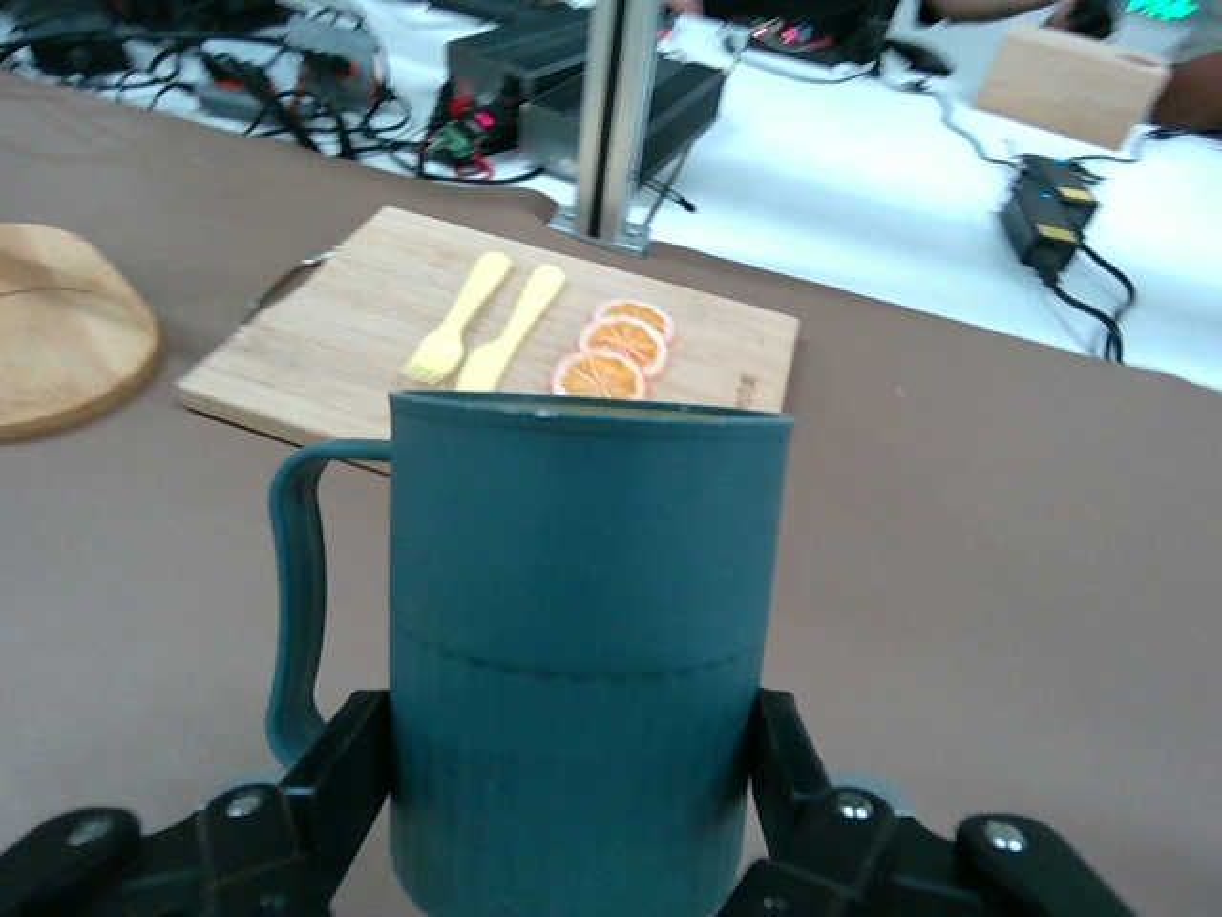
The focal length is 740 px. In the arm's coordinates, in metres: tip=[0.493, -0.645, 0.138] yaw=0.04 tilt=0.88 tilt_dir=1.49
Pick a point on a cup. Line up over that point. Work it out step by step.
Cup: at (583, 543)
Going straight down, the gripper lands at: (570, 746)
Gap right in the image: about -0.004 m
Gap up in the image: about 0.001 m
Image right, in the arm's axes = (cos(yaw), sin(yaw)) = (cos(0.04), sin(0.04)) = (0.999, 0.040)
Image up, in the arm's axes = (-sin(yaw), cos(yaw)) = (-0.040, 0.999)
Move = gap right * image right + gap up * image up = -0.004 * (0.999, 0.040) + 0.001 * (-0.040, 0.999) = (-0.004, 0.001) m
Goal = tip + move = (0.493, -0.645) + (-0.004, 0.001) = (0.489, -0.644) m
Length of the move = sqrt((-0.004)^2 + 0.001^2) = 0.004 m
Already lined up (within 0.02 m)? 0.004 < 0.02, so yes
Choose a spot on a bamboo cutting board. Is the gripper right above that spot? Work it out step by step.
Bamboo cutting board: at (308, 373)
Going straight down, the gripper lands at: (570, 746)
Gap right in the image: about -0.152 m
Gap up in the image: about 0.271 m
Image right, in the arm's axes = (cos(yaw), sin(yaw)) = (cos(0.04), sin(0.04)) = (0.999, 0.040)
Image up, in the arm's axes = (-sin(yaw), cos(yaw)) = (-0.040, 0.999)
Move = gap right * image right + gap up * image up = -0.152 * (0.999, 0.040) + 0.271 * (-0.040, 0.999) = (-0.163, 0.265) m
Goal = tip + move = (0.493, -0.645) + (-0.163, 0.265) = (0.330, -0.380) m
Length of the move = sqrt((-0.163)^2 + 0.265^2) = 0.311 m
Lined up (within 0.02 m)? 0.311 >= 0.02, so no
